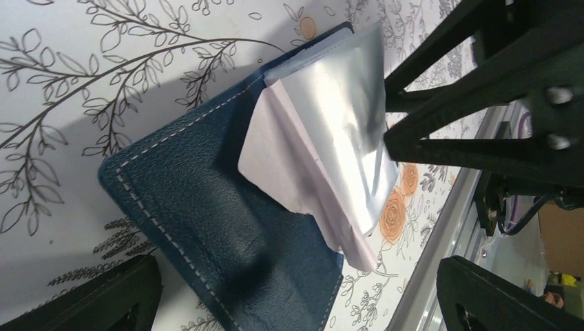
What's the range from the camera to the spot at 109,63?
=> 9.1 centimetres
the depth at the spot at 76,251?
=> 8.5 centimetres
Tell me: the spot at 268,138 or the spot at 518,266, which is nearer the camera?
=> the spot at 268,138
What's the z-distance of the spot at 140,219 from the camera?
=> 7.9 centimetres
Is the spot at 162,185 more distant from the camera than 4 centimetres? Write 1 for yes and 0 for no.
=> 1
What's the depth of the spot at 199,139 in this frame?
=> 9.3 centimetres
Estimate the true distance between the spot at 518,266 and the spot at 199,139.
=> 63.2 centimetres
